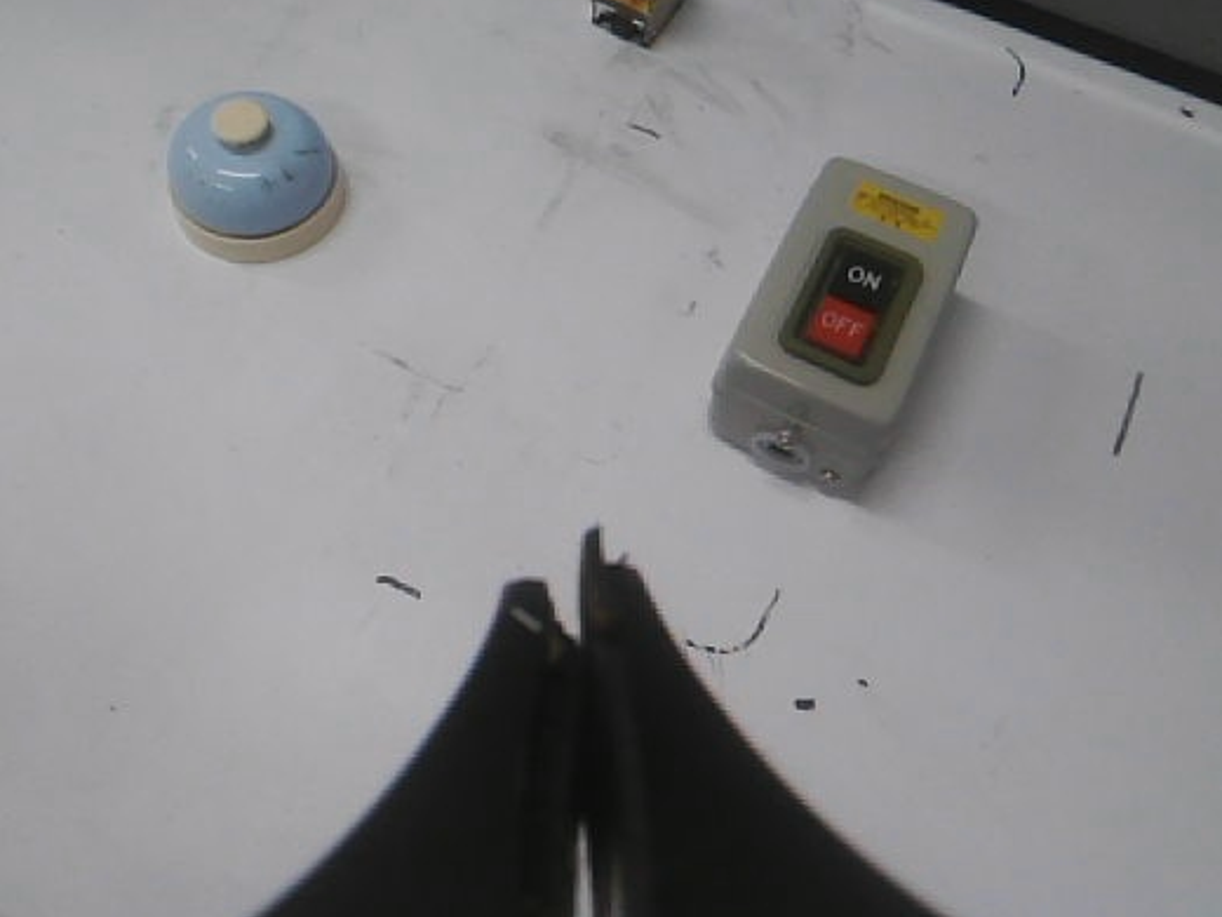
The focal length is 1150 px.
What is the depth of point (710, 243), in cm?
44.1
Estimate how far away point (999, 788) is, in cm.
34.3
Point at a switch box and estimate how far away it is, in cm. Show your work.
Location: (821, 370)
Endpoints: (778, 471), (897, 177)
Size in pixels = √((897 - 778)² + (471 - 177)²) = 317 px
Actual size ≈ 10.7 cm
Depth = focal length × actual size / size in pixels = 1150 × 10.7 / 317 = 38.8 cm
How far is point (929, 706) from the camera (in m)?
0.354
